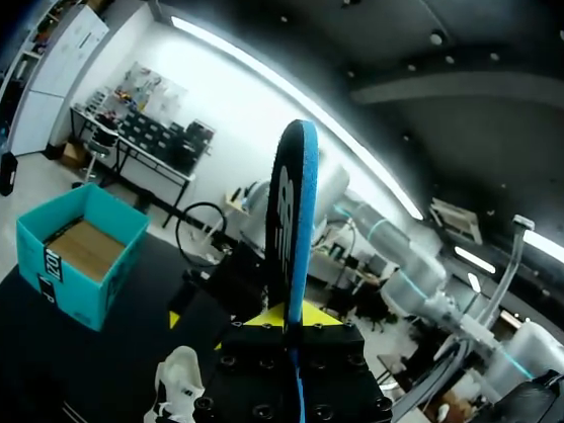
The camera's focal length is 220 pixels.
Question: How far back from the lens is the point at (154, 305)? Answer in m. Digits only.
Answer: 0.50

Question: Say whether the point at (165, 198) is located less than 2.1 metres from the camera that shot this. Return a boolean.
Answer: False

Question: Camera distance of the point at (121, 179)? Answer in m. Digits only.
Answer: 2.56

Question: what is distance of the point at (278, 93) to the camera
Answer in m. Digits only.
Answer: 2.91

